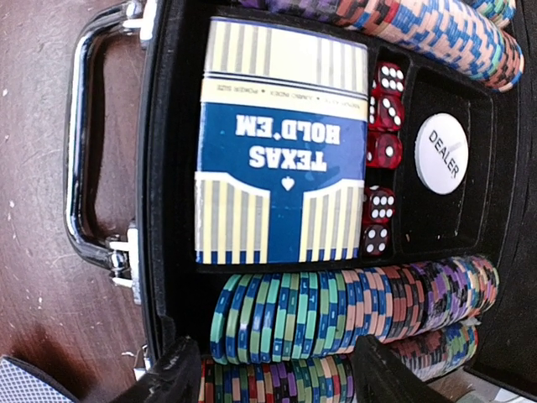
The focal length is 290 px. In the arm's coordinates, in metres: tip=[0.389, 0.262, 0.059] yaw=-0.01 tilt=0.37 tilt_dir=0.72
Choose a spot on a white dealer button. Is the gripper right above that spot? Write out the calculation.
White dealer button: pixel (440, 151)
Where the gripper would land: (273, 344)
Offset right in the image ≈ 0.110 m
Offset up in the image ≈ 0.070 m
Image right, in the arm's axes = (cos(yaw), sin(yaw)) = (cos(-0.01), sin(-0.01)) = (1.000, -0.010)
Image up, in the arm's axes = (-sin(yaw), cos(yaw)) = (0.010, 1.000)
Move = offset right × image right + offset up × image up = 0.110 × (1.000, -0.010) + 0.070 × (0.010, 1.000) = (0.111, 0.069) m
Goal = tip + move = (0.389, 0.262) + (0.111, 0.069) = (0.500, 0.331) m
Length of the move = √(0.111² + 0.069²) = 0.131 m
Lined up (within 0.02 m)? 0.131 ≥ 0.02, so no
